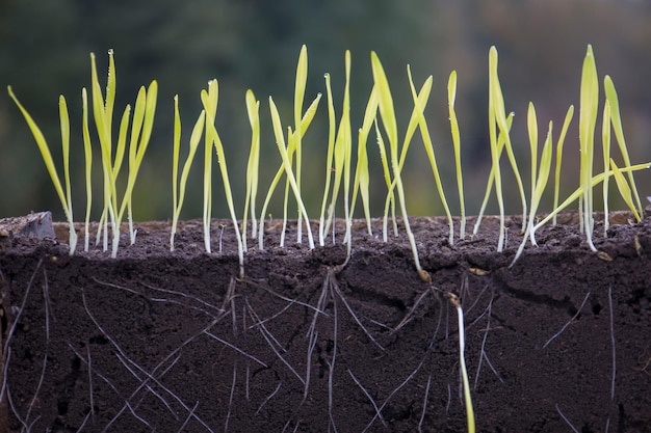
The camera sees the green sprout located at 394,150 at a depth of 428mm.
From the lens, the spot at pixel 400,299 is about 418mm away.
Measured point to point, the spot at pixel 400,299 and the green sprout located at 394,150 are 66mm apart.
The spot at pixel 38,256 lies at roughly 418mm from the camera.
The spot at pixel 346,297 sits 418mm from the camera.
